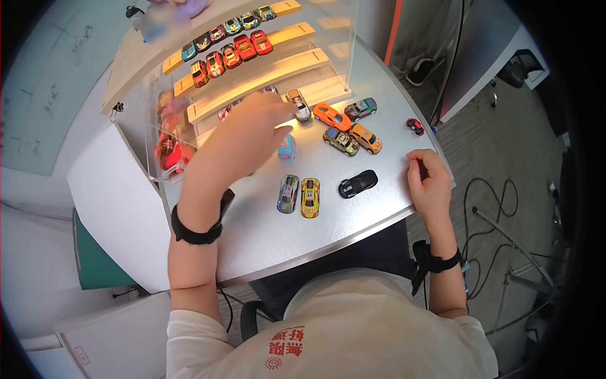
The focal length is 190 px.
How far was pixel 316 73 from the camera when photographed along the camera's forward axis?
12.80 inches

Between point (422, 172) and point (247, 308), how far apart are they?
1.677ft

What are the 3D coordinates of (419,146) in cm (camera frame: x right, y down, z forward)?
(26.5, -9.5, 29.0)

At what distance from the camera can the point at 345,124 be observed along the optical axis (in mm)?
312

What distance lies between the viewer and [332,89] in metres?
0.32

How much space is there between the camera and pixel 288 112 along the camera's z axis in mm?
230

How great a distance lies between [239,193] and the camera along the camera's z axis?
370mm

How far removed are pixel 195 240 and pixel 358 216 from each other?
0.25 meters

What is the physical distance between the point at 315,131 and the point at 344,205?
0.14 metres

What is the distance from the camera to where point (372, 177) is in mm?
297

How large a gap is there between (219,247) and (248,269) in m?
0.07

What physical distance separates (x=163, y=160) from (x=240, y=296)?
0.95 m

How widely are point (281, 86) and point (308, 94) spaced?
55 mm

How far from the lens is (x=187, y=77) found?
0.986 ft

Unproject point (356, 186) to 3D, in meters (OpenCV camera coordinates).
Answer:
(0.125, -0.017, 0.300)

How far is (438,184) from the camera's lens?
219 millimetres

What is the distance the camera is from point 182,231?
22.4cm

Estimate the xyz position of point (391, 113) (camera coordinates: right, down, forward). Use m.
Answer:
(0.216, -0.162, 0.307)
